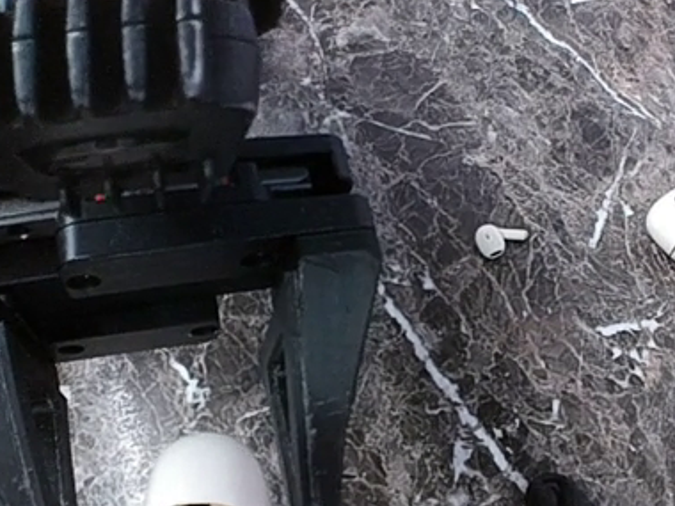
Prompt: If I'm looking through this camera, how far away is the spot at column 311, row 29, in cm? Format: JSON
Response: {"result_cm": 45}

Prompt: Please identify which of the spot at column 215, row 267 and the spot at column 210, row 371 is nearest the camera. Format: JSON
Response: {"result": "spot at column 215, row 267"}

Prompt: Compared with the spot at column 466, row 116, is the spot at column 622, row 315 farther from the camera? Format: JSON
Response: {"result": false}

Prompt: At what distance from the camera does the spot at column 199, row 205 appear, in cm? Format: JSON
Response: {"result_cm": 13}

